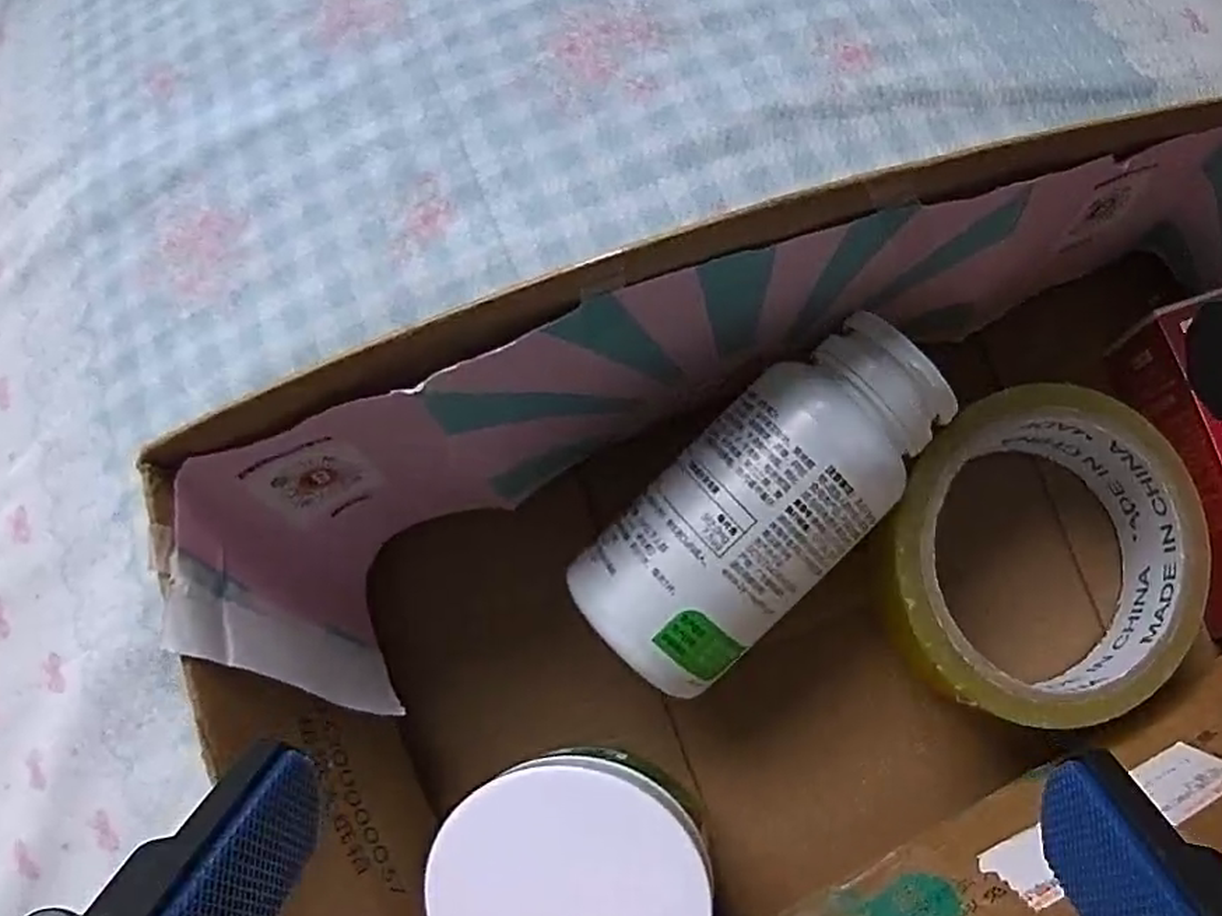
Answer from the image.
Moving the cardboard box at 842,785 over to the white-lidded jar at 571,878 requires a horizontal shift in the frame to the left.
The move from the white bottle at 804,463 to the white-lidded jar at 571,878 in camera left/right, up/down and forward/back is 5.6 centimeters to the left, 9.7 centimeters down and 2.8 centimeters back.
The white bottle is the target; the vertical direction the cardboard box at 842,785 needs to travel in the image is up.
